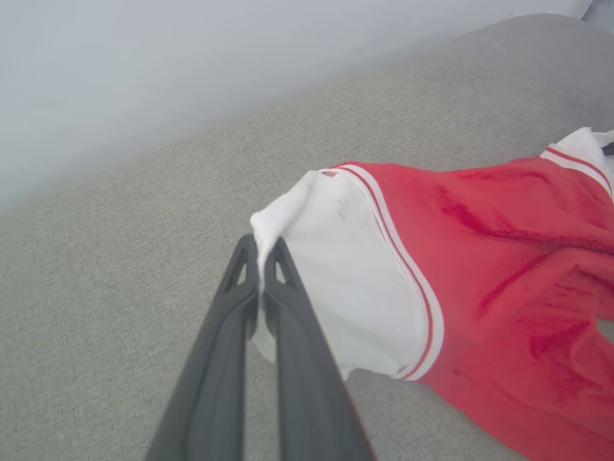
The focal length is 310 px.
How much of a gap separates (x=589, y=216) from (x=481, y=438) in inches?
7.93

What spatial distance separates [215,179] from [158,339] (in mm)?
178

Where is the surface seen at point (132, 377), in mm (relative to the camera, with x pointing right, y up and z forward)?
(-139, -118, 236)

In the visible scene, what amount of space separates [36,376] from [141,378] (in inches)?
3.76

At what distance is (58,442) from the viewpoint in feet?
0.698

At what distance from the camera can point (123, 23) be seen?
386mm

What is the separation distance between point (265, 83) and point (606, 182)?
507 millimetres

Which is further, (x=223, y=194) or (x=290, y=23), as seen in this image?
(x=290, y=23)

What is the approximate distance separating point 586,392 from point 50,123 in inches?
27.09

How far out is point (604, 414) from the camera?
221mm

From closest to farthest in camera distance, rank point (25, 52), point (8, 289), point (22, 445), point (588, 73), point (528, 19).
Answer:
point (22, 445) < point (8, 289) < point (25, 52) < point (588, 73) < point (528, 19)

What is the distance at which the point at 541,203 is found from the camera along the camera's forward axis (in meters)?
0.271

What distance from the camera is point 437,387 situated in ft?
0.794

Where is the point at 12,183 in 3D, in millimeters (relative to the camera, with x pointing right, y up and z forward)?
(-506, 80, 469)

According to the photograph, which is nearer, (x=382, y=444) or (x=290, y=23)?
(x=382, y=444)

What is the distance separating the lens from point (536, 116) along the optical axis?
0.390 meters

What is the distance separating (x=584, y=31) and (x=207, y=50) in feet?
2.087

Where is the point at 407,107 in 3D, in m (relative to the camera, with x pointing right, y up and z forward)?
(0.126, 0.156, 0.403)

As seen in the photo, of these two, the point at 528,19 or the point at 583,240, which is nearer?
the point at 583,240

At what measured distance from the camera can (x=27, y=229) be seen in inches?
12.54

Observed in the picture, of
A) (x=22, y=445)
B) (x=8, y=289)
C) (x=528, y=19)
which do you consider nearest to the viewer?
(x=22, y=445)

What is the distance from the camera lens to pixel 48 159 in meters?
0.471

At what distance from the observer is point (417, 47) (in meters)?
0.700
